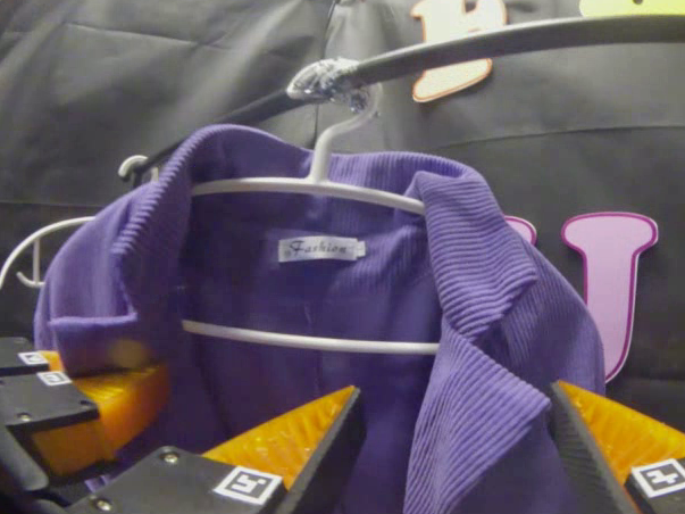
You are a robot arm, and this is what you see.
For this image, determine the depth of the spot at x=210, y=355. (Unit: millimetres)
191 mm
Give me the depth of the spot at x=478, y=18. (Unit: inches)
20.6 in
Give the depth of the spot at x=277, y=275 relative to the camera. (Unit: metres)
0.207 m
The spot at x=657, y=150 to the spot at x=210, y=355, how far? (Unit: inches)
20.8 in
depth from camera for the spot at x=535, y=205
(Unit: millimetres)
455 mm
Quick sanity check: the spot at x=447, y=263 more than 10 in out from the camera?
no
